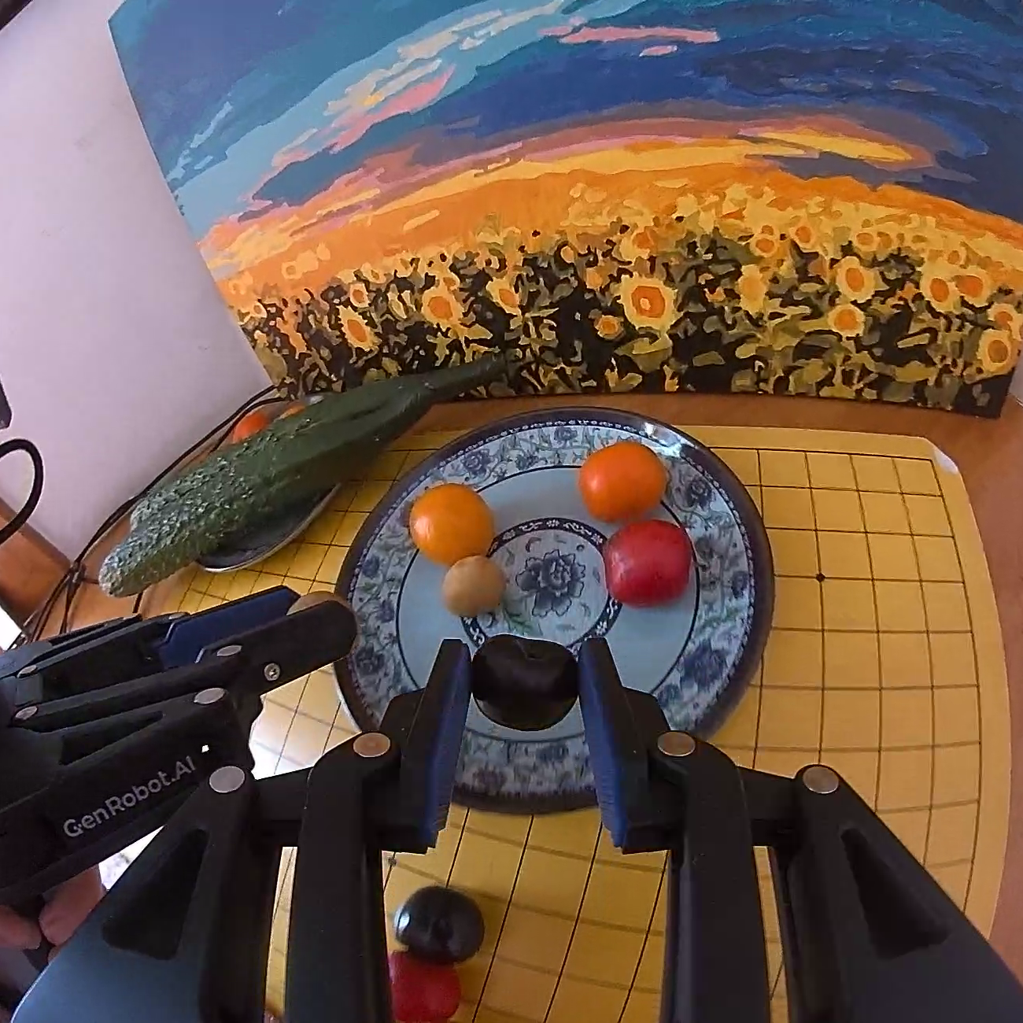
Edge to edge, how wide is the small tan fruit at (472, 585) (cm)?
2.5
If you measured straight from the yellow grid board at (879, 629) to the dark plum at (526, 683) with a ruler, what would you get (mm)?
135
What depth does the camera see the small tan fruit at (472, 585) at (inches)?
7.1
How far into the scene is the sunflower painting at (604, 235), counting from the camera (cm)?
19.0
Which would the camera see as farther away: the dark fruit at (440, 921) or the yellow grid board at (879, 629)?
yellow grid board
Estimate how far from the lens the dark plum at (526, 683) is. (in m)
0.116
